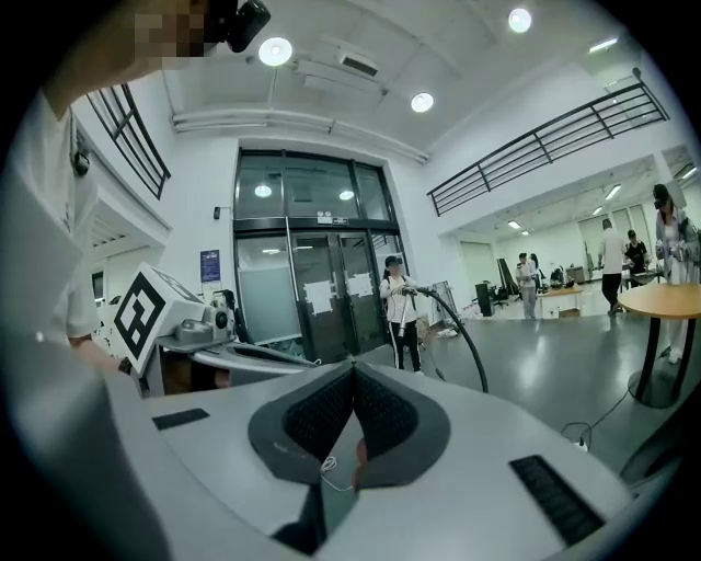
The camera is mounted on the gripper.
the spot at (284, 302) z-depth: 259.4 cm
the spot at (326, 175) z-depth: 337.8 cm
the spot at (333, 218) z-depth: 304.2 cm
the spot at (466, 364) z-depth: 179.7 cm
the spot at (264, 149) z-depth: 278.7 cm
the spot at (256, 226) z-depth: 245.9 cm
